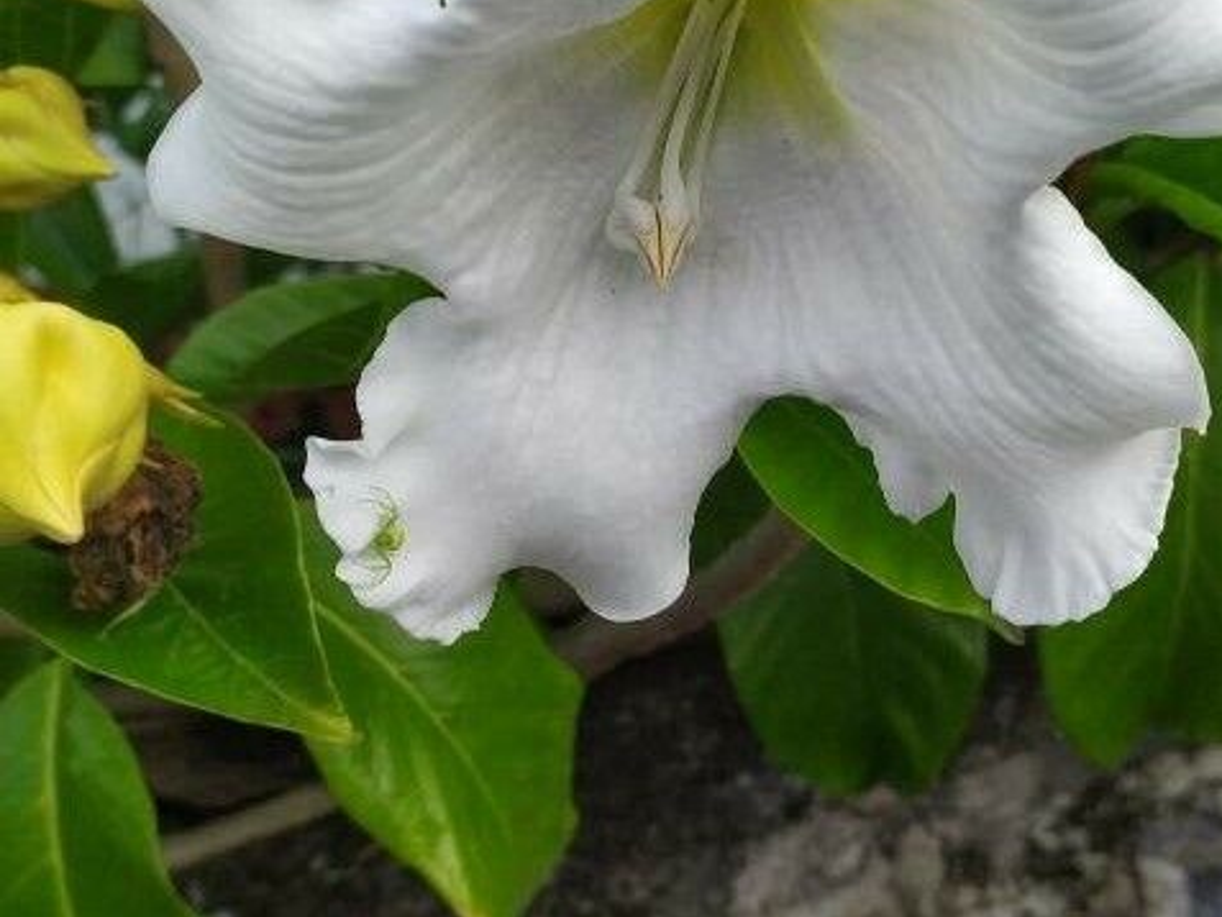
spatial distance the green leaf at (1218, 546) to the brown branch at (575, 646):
0.083 m
